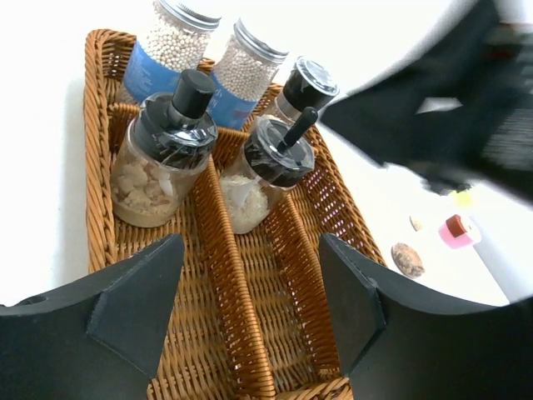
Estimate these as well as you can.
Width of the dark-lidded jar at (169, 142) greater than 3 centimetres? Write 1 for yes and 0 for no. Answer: 1
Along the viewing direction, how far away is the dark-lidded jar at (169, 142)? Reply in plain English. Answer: Measured from the camera, the dark-lidded jar at (169, 142) is 21.9 centimetres away.
